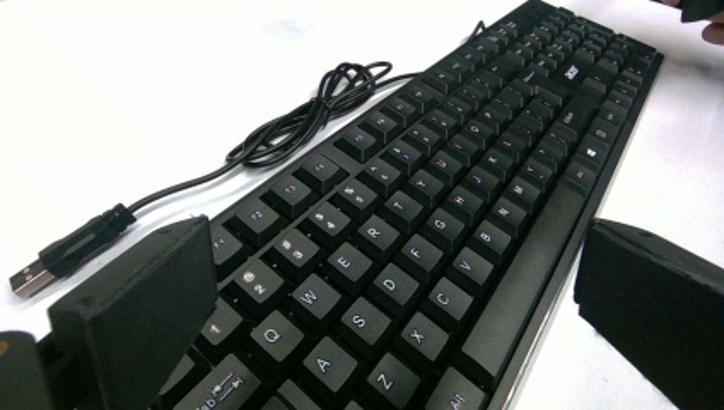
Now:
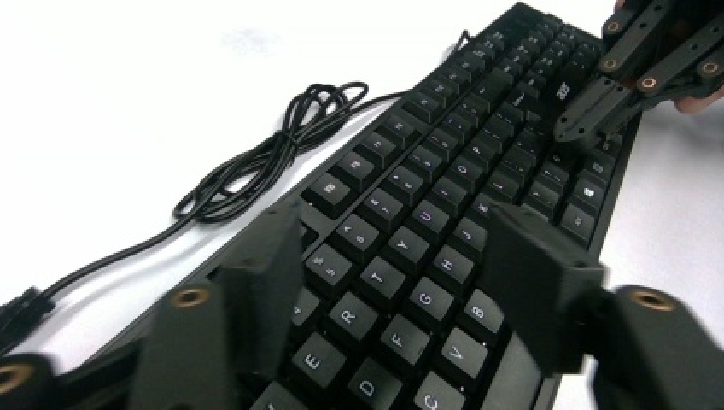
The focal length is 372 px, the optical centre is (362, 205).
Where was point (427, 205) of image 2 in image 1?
[443, 155]
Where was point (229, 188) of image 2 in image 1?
[270, 141]
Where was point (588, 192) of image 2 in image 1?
[591, 152]
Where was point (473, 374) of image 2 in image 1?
[480, 282]
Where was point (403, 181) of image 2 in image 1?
[422, 136]
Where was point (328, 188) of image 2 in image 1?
[358, 138]
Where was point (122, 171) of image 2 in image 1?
[182, 127]
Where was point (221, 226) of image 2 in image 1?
[265, 171]
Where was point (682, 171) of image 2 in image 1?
[686, 145]
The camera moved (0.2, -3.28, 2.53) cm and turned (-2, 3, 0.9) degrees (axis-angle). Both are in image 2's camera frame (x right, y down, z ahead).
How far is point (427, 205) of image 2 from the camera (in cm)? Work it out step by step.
In image 1: (443, 155)
Lens distortion: small
Corrected for the turn = (443, 155) rotated by (2, -3, -0.9) degrees = (422, 141)
Disparity in y = 141 - 205 = -64 px
Pixels from centre = 141 - 205 = -64 px
Depth = (focal length * move down - pixels from centre * move ahead) / disparity = (372 * (-3.28) - (-64) * 2.53) / (-64) = (-1220.16 - (-161.92)) / (-64) = -1058.24 / (-64) = 16.5 cm
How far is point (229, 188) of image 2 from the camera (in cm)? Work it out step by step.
In image 1: (270, 141)
Lens distortion: small
Corrected for the turn = (270, 141) rotated by (2, -3, -0.9) degrees = (247, 128)
Disparity in y = 128 - 188 = -60 px
Pixels from centre = 128 - 205 = -77 px
Depth = (focal length * move down - pixels from centre * move ahead) / disparity = (372 * (-3.28) - (-77) * 2.53) / (-60) = (-1220.16 - (-194.81)) / (-60) = -1025.35 / (-60) = 17.1 cm
